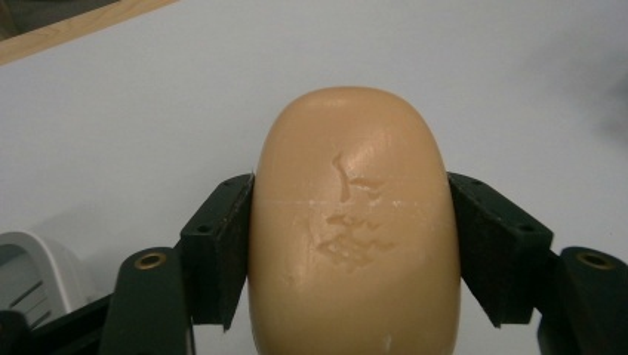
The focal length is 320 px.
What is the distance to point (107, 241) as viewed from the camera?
0.663ft

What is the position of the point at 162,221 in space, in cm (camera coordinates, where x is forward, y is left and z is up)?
(20.9, 9.9, -2.8)

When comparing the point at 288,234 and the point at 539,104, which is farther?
the point at 539,104

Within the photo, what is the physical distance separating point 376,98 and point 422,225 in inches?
1.49

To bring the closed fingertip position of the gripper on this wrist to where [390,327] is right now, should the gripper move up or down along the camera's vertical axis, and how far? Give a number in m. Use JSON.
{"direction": "down", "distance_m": 0.023}

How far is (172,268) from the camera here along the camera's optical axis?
6.2 cm

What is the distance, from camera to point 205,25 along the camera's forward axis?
0.313 m

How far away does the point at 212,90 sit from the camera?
268 mm

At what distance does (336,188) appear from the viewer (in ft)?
0.244

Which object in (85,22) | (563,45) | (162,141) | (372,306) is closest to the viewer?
(372,306)

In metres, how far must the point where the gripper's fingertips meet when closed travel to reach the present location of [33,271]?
0.152

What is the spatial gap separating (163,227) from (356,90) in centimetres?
16.8

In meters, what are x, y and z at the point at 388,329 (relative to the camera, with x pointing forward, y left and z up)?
(0.065, -0.015, -0.031)

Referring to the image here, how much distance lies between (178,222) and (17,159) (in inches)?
5.54

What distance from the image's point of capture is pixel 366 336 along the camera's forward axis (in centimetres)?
6.5

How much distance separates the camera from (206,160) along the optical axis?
0.763 ft

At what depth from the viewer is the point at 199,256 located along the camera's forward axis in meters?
0.065

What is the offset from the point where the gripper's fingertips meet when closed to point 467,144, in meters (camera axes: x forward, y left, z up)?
(0.123, -0.103, 0.032)

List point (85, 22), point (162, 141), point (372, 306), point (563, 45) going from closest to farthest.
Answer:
point (372, 306) → point (162, 141) → point (563, 45) → point (85, 22)

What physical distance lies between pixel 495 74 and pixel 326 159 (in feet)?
0.858

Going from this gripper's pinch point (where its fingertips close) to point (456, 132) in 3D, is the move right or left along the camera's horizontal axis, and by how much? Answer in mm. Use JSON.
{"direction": "right", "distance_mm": 98}

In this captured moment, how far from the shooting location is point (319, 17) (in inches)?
12.51

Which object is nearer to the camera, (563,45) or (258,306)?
(258,306)

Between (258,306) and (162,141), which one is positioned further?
(162,141)

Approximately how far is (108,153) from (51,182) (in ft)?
0.136

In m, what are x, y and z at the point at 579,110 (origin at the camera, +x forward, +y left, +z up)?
(0.252, -0.210, 0.054)

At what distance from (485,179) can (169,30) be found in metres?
0.311
